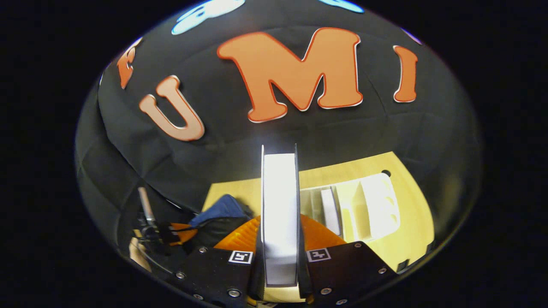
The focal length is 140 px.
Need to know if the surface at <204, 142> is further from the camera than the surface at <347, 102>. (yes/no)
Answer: yes
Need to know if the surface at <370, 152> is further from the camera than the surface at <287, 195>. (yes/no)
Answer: yes
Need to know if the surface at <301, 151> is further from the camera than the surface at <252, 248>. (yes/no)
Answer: yes
